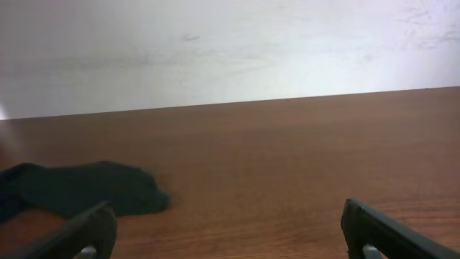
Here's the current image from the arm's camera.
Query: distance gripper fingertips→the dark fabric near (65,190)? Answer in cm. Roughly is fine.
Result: It's 32 cm.
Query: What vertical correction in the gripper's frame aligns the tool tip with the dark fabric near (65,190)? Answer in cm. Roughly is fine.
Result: Go 14 cm down.
